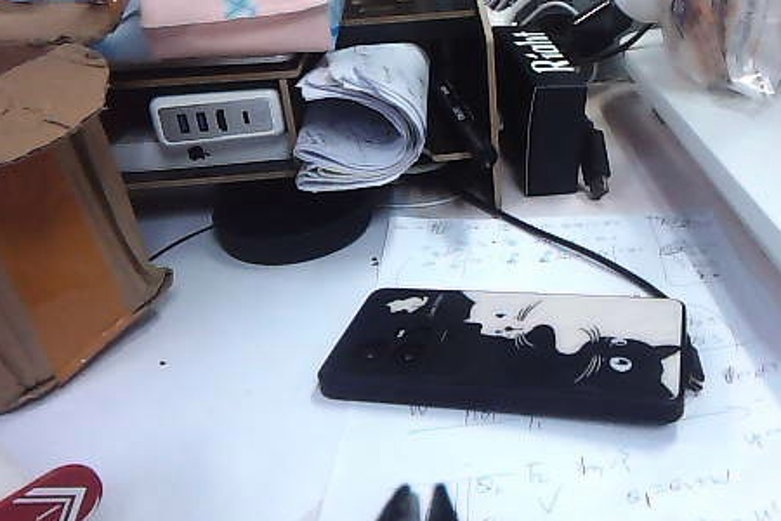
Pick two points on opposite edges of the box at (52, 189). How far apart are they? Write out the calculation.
True span ≈ 16.0 cm
Edge pixels: (52, 49), (52, 389)
Span in pixels = 389 − 49 = 340 px
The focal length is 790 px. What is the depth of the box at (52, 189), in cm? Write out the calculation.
Depth = focal length × true span / span in pixels = 790 × 16.0 / 340 = 37.2 cm
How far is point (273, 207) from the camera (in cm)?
50.1
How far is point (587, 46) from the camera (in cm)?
67.7
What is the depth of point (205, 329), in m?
0.424
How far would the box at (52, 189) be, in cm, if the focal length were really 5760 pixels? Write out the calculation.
Depth = focal length × true span / span in pixels = 5760 × 16.0 / 340 = 271.1 cm
